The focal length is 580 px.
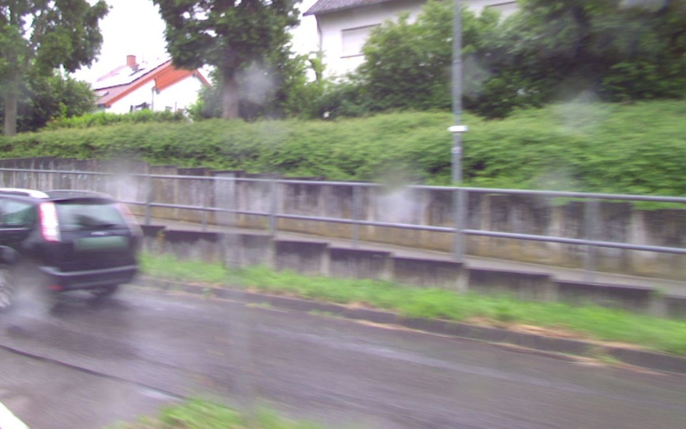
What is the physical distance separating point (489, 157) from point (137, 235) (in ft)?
19.6

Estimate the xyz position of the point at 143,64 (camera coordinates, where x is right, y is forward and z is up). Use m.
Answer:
(-17.94, 49.36, 13.04)

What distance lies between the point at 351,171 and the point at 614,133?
4267mm

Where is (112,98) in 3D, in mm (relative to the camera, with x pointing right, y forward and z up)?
(-17119, 40656, 8368)

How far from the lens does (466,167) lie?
9.99 meters

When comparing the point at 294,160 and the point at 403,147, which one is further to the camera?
the point at 294,160

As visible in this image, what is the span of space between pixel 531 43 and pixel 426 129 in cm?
551

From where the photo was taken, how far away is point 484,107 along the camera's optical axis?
15478mm

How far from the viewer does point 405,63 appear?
16.6 meters

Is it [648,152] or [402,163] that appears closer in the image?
[648,152]

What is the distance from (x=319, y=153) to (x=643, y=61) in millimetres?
8342

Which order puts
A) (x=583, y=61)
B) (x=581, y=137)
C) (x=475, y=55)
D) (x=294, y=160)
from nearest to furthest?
(x=581, y=137), (x=294, y=160), (x=583, y=61), (x=475, y=55)

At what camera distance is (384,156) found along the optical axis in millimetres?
10632

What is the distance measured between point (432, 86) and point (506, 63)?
1980 mm

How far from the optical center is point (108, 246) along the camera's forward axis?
5.95 metres

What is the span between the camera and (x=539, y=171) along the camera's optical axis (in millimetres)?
9474

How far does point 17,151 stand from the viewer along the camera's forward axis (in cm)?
1696

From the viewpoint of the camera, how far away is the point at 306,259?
8.55 m

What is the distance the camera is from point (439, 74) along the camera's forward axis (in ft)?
54.1

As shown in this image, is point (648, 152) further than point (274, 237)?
No

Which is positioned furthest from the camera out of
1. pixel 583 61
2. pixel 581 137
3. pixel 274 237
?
pixel 583 61

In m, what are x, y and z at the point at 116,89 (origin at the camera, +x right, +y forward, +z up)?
(-17.81, 43.09, 9.55)

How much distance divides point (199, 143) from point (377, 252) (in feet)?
19.4
